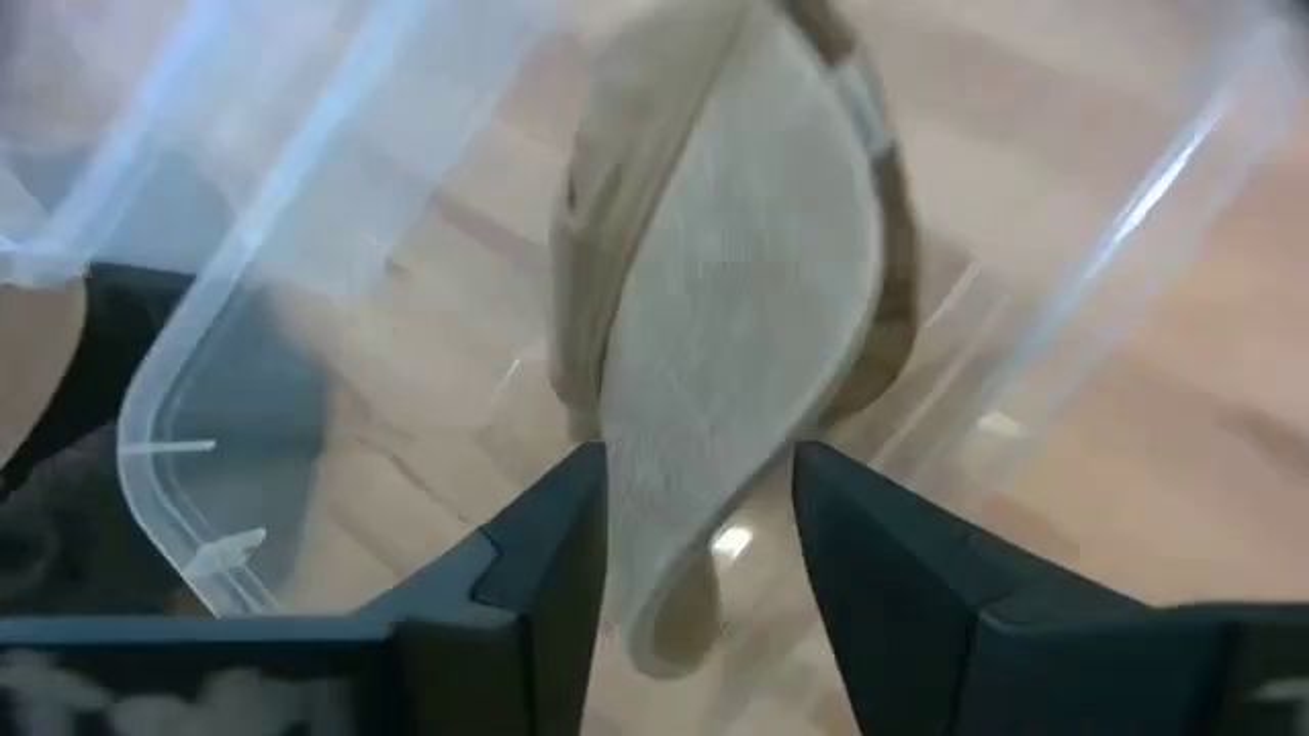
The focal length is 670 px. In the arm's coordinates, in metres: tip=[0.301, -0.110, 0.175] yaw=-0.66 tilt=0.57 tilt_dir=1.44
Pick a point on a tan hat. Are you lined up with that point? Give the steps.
Tan hat: pixel (43, 313)
Going straight down, the gripper lands at: (811, 465)
Offset right in the image ~ -0.353 m
Offset up in the image ~ 0.069 m
Image right, in the arm's axes = (cos(yaw), sin(yaw)) = (cos(-0.66), sin(-0.66)) = (0.790, -0.613)
Image up, in the arm's axes = (-sin(yaw), cos(yaw)) = (0.613, 0.790)
Move = offset right * image right + offset up * image up = -0.353 * (0.790, -0.613) + 0.069 * (0.613, 0.790) = (-0.237, 0.271) m
Goal = tip + move = (0.301, -0.110) + (-0.237, 0.271) = (0.064, 0.161) m
Length of the move = sqrt((-0.237)**2 + 0.271**2) = 0.360 m
Lined up (within 0.02 m)? 0.360 >= 0.02, so no
